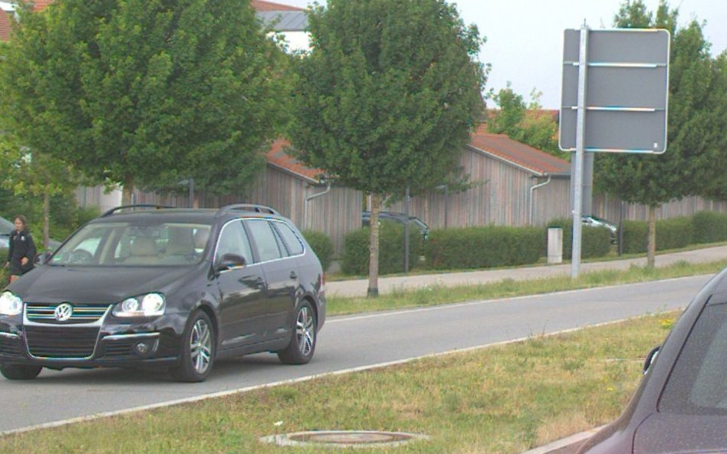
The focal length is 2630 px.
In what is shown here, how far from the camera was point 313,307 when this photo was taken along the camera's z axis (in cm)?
2368

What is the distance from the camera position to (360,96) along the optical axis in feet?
164

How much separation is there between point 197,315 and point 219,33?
17.1m

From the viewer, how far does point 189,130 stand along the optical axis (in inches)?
1508

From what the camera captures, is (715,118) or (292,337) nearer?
(292,337)

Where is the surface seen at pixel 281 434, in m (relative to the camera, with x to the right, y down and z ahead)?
(-0.51, 1.28, 16.32)

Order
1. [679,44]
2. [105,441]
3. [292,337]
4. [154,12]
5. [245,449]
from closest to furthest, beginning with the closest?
[245,449] → [105,441] → [292,337] → [154,12] → [679,44]

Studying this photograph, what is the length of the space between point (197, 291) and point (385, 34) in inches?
1133

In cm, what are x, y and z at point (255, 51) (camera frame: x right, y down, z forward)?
(-159, -258, 3887)

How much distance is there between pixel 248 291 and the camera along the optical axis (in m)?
22.1

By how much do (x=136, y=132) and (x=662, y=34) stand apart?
2409 centimetres

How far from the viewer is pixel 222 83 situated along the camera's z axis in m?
38.3

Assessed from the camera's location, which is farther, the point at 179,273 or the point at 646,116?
the point at 646,116

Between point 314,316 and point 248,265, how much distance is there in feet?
5.32

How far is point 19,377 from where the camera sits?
22563 mm

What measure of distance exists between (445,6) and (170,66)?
12.3 metres

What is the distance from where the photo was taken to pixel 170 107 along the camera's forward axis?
3816 cm

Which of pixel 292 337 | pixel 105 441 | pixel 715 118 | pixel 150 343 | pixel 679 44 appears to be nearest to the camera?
pixel 105 441

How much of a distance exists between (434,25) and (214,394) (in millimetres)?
29691

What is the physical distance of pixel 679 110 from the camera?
60.2 metres

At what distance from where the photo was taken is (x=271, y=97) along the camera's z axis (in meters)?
39.9

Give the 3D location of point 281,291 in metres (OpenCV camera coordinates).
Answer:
(-0.71, 0.56, 22.71)

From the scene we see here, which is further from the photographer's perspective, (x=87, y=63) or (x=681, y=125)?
(x=681, y=125)
